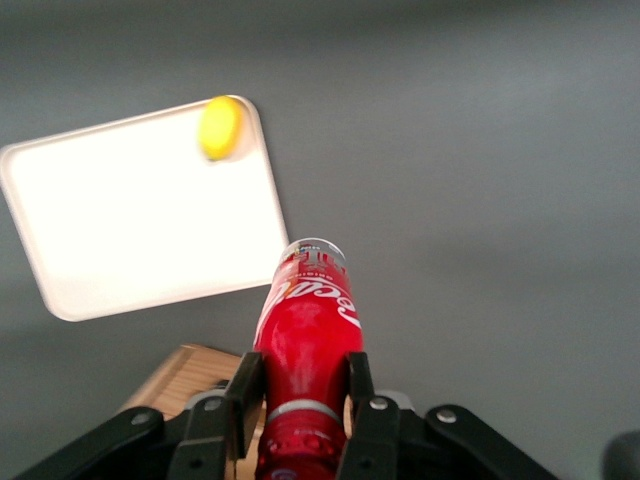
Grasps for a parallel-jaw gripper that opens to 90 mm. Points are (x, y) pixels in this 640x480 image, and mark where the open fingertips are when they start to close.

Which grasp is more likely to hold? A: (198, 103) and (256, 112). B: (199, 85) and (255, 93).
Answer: A

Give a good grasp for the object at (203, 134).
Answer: [[197, 123], [248, 135]]

